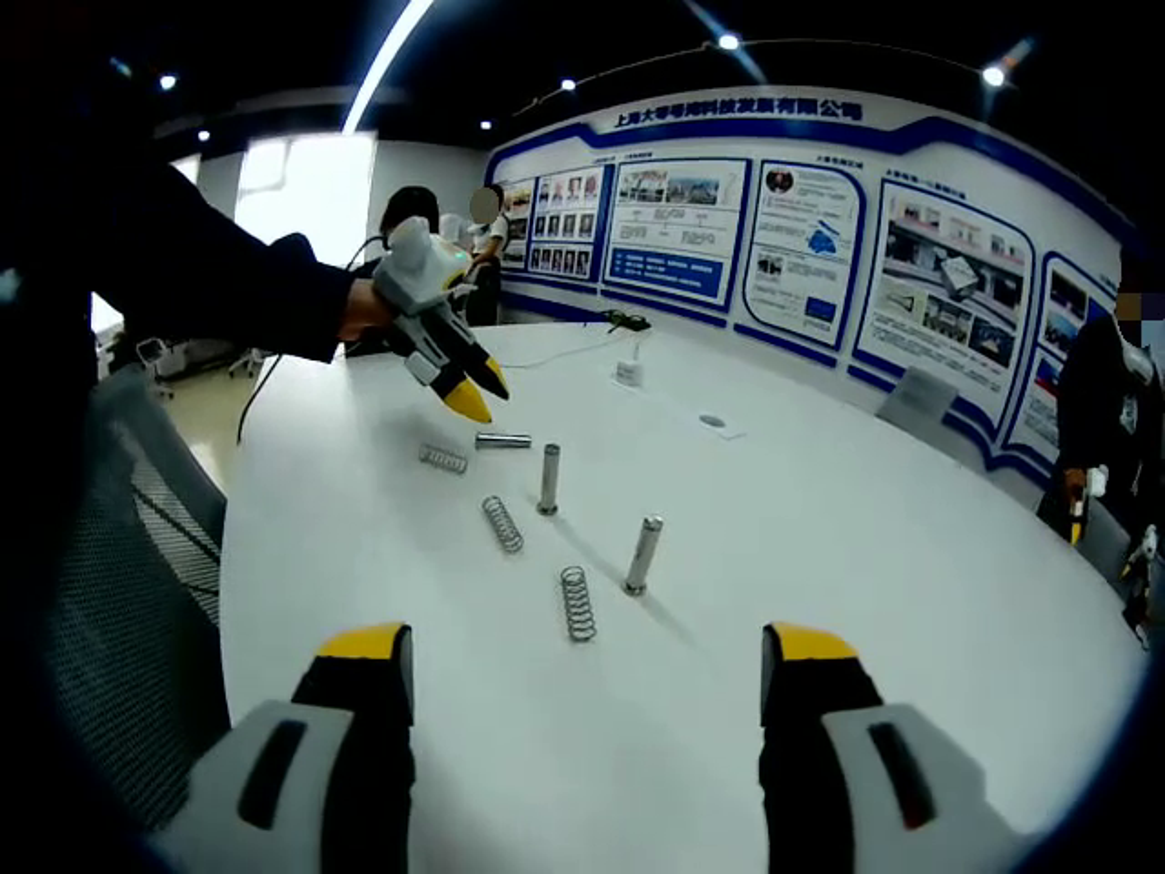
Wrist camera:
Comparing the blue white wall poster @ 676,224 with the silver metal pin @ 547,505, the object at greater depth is the blue white wall poster.
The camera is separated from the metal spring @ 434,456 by 34.1 centimetres.
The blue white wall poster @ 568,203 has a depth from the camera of 298.3 centimetres.
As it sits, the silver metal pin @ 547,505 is 5.5 centimetres tall.
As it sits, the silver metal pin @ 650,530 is 5.6 centimetres tall.
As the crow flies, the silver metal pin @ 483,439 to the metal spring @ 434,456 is 5.4 centimetres.
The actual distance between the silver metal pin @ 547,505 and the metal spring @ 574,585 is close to 8.6 centimetres.
